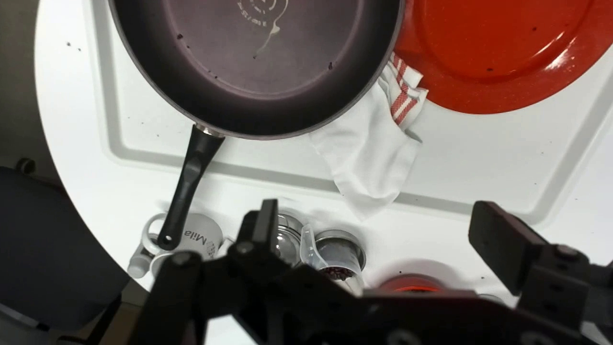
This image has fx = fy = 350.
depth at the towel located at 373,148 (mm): 471
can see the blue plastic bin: no
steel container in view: yes
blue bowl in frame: no
